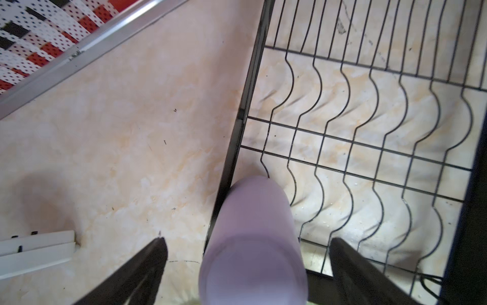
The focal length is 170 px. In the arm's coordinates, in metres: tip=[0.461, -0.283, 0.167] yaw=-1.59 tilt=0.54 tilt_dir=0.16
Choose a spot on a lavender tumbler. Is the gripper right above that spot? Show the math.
Lavender tumbler: pixel (253, 238)
Where the gripper would land: (245, 250)
Error right in the picture: about 0.004 m
Error up in the picture: about 0.006 m
Picture right, in the arm's axes = (cos(yaw), sin(yaw)) = (cos(-1.59), sin(-1.59)) = (-0.019, -1.000)
Picture up, in the arm's axes = (-sin(yaw), cos(yaw)) = (1.000, -0.019)
Move = error right * picture right + error up * picture up = 0.004 * (-0.019, -1.000) + 0.006 * (1.000, -0.019) = (0.006, -0.004) m
Goal = tip + move = (0.461, -0.283) + (0.006, -0.004) = (0.467, -0.287) m
Length of the move = sqrt(0.006^2 + (-0.004)^2) = 0.007 m
Lined up (within 0.02 m)? 0.007 < 0.02, so yes
